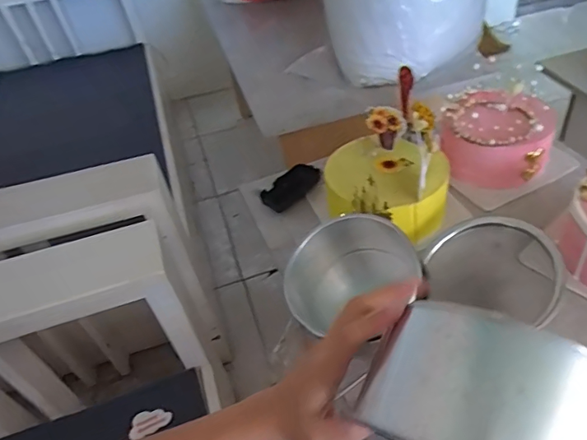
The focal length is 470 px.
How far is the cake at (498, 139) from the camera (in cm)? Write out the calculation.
Opposite edges: (440, 139), (554, 139)
Actual size ≈ 18.5 cm
Apparent size = 554 - 440 = 114 px
Distance from the camera = focal length × actual size / apparent size = 470 × 18.5 / 114 = 76.3 cm
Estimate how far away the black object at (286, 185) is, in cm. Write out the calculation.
Opposite edges: (265, 206), (318, 168)
Actual size ≈ 10.9 cm
Apparent size = √((318 - 265)² + (206 - 168)²) = 65 px
Distance from the camera = focal length × actual size / apparent size = 470 × 10.9 / 65 = 78.8 cm
